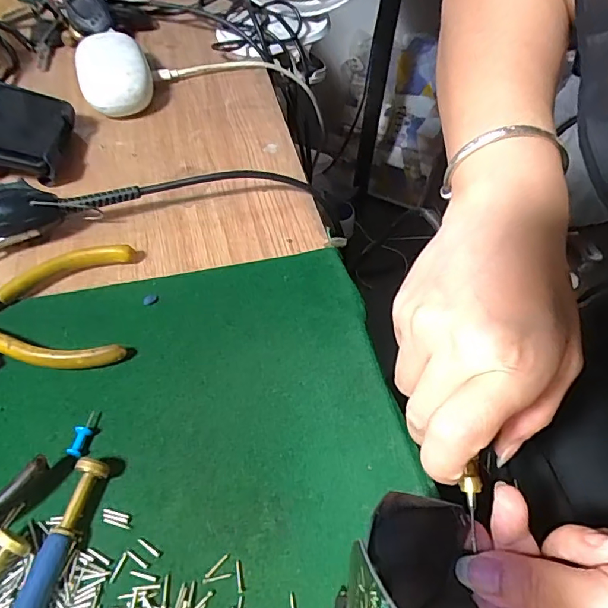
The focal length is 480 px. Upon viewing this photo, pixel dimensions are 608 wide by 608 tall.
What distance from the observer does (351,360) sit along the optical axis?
262 millimetres

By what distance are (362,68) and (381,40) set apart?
0.714ft

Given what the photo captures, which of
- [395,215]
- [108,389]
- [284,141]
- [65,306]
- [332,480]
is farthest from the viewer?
[395,215]

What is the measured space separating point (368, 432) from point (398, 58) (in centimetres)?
119.6

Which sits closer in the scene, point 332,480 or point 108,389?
point 332,480

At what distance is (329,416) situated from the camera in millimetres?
245

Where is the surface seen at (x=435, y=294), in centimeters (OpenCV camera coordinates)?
(5.5, -0.4, 19.8)

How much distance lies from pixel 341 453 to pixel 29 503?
145 mm

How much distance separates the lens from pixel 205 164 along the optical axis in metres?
0.36

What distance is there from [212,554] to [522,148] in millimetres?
225

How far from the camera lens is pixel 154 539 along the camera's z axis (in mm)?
211

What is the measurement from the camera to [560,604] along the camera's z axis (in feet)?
0.56

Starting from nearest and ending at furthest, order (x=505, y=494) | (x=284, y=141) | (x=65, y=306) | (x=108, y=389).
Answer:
1. (x=505, y=494)
2. (x=108, y=389)
3. (x=65, y=306)
4. (x=284, y=141)

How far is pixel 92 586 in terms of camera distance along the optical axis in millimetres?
199

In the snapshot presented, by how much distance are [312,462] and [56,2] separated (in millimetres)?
473

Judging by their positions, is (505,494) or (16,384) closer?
(505,494)

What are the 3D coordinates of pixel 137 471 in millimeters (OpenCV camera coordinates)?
(-79, 80, 227)

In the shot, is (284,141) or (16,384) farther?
(284,141)

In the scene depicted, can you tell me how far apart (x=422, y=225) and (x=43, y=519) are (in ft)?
4.21

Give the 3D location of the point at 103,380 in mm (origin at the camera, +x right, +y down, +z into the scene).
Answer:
(-106, 41, 253)

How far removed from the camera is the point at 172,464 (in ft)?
0.75

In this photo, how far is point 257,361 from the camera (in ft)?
0.86

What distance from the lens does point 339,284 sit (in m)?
0.29
